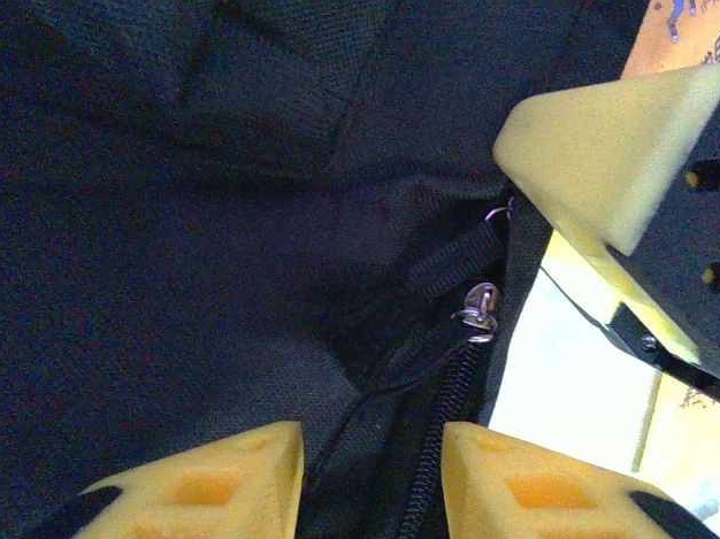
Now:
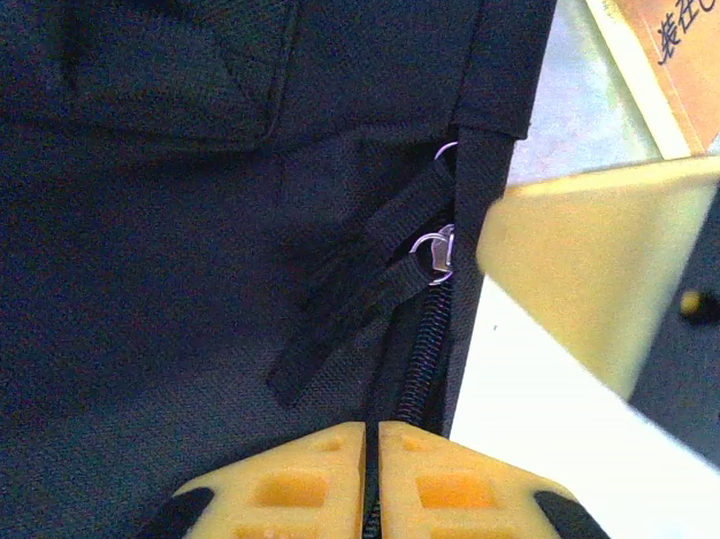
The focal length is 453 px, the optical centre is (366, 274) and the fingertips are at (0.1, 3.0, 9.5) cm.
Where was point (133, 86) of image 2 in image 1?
[219, 106]
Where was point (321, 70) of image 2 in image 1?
[392, 114]
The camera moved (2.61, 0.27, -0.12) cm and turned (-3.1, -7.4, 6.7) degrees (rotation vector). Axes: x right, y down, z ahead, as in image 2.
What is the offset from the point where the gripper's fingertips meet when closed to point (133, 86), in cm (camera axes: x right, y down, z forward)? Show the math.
Same point in image 1: (219, 106)
Lens distortion: small
Corrected for the turn = (219, 106) rotated by (3.1, 7.4, -6.7) degrees = (260, 99)
Parallax in x = 260 - 133 = 127 px
Pixels from centre = 260 - 366 = -106 px
Depth = (focal length * move right - pixels from centre * move ahead) / parallax = (453 * 2.61 - (-106) * (-0.12)) / 127 = (1182.33 - 12.72) / 127 = 1169.61 / 127 = 9.2 cm
Right of the camera = (x - centre x) * depth / focal length = (133 - 366) * 9.2 / 453 = -4.7 cm
Down from the camera = (y - centre y) * depth / focal length = (86 - 274) * 9.2 / 453 = -3.8 cm
From the fingertips = (right, down, depth) - fingertips = (-4.7, -3.8, 9.2) - (0.1, 3.0, 9.5) = (-4.8, -6.8, -0.3) cm
Is that point where the fingertips would close? no
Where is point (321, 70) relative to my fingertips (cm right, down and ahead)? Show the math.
Same point in image 1: (392, 114)
Lens distortion: small
Corrected for the turn = (392, 114) rotated by (3.1, 7.4, -6.7) degrees = (431, 78)
Parallax in x = 431 - 321 = 110 px
Pixels from centre = 431 - 366 = 65 px
Depth = (focal length * move right - pixels from centre * move ahead) / parallax = (453 * 2.61 - 65 * (-0.12)) / 110 = (1182.33 - (-7.8)) / 110 = 1190.13 / 110 = 10.8 cm
Right of the camera = (x - centre x) * depth / focal length = (321 - 366) * 10.8 / 453 = -1.1 cm
Down from the camera = (y - centre y) * depth / focal length = (70 - 274) * 10.8 / 453 = -4.9 cm
From the fingertips = (right, down, depth) - fingertips = (-1.1, -4.9, 10.8) - (0.1, 3.0, 9.5) = (-1.2, -7.9, 1.3) cm
Is that point where the fingertips would close? no
